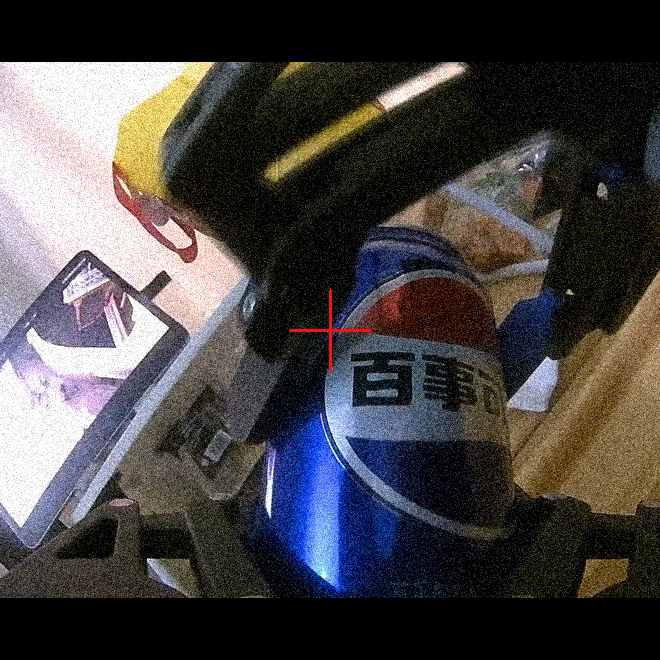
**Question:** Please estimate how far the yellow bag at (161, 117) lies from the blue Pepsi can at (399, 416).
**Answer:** About 42.1 centimeters.

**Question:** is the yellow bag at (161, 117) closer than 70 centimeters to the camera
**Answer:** Yes.

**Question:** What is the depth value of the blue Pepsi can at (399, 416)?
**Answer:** About 9.0 centimeters.

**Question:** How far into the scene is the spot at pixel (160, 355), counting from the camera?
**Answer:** About 38.0 centimeters.

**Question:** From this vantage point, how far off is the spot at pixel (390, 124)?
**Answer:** About 6.8 centimeters.

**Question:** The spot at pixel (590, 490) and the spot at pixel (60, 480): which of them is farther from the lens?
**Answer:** The spot at pixel (60, 480).

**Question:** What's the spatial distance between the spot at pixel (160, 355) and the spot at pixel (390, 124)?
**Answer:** About 35.4 centimeters.

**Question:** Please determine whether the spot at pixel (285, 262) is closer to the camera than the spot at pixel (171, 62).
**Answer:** Yes.

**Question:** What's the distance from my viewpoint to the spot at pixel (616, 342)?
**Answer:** About 23.9 centimeters.

